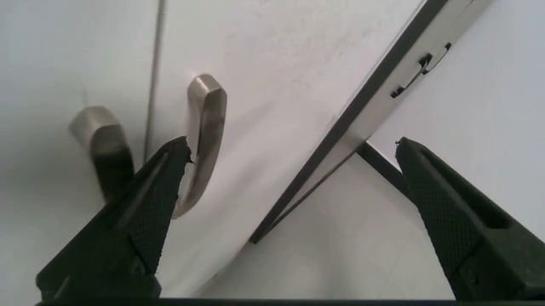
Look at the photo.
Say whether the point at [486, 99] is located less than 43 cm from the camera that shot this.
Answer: Nope
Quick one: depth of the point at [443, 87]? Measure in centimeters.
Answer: 101.2 cm
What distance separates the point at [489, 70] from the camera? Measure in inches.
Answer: 36.0 in
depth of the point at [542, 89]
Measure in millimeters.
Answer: 852 mm
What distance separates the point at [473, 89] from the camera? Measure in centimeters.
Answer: 97.2 cm
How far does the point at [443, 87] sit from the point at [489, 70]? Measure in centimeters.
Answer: 14.0 cm
